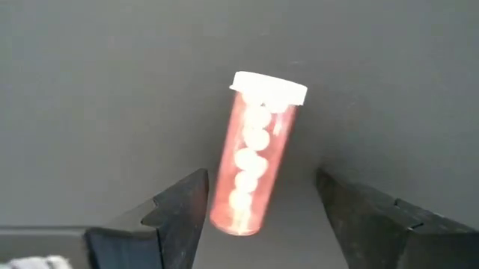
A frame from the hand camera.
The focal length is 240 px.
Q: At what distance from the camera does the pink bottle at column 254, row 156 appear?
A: 9.1 cm.
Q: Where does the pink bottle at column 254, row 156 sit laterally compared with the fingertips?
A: 0.5 cm left.
